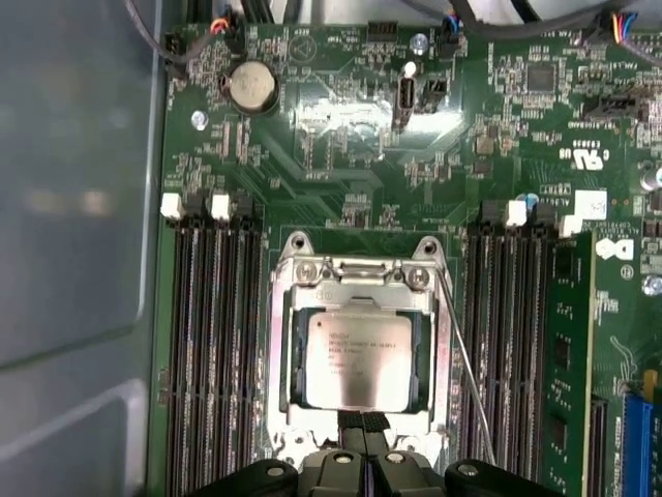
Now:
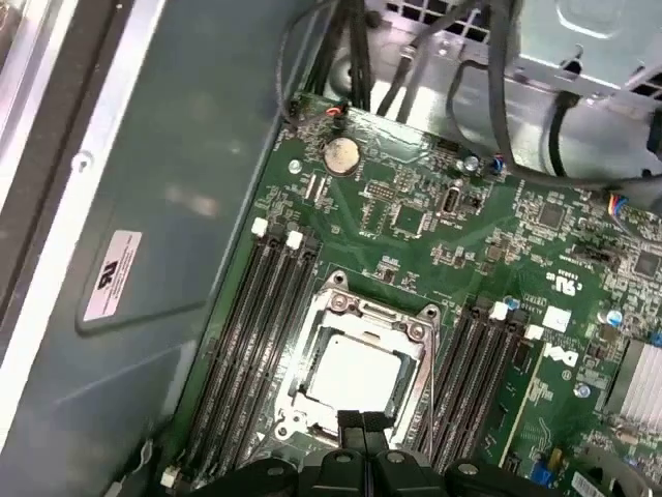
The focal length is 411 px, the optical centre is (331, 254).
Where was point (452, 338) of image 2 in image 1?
[466, 271]
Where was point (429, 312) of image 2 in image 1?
[427, 247]
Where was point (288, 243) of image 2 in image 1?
[214, 215]
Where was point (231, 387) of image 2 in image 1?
[204, 425]
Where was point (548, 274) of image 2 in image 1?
[562, 152]
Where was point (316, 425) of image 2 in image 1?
[327, 441]
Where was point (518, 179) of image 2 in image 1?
[485, 44]
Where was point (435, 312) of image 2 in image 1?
[435, 244]
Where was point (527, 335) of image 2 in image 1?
[563, 234]
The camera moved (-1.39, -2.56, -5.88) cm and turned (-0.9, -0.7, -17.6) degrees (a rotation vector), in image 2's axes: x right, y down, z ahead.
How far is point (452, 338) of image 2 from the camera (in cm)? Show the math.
Same point in image 1: (466, 271)
Lens distortion: small
Corrected for the turn = (466, 271) rotated by (0.9, 0.7, 17.6) degrees = (461, 306)
Disparity in y = 306 − 338 = -32 px
Pixels from centre = 306 − 254 = 52 px
Depth = (focal length × move down − pixels from centre × move ahead) ÷ disparity = (411 × (-2.56) − 52 × (-5.88)) ÷ (-32) = (-1052.16 − (-305.76)) ÷ (-32) = -746.4 ÷ (-32) = 23.3 cm
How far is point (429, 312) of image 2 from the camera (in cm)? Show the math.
Same point in image 1: (427, 247)
Lens distortion: small
Corrected for the turn = (427, 247) rotated by (0.9, 0.7, 17.6) degrees = (431, 271)
Disparity in y = 271 − 312 = -41 px
Pixels from centre = 271 − 254 = 17 px
Depth = (focal length × move down − pixels from centre × move ahead) ÷ disparity = (411 × (-2.56) − 17 × (-5.88)) ÷ (-41) = (-1052.16 − (-99.96)) ÷ (-41) = -952.2 ÷ (-41) = 23.2 cm
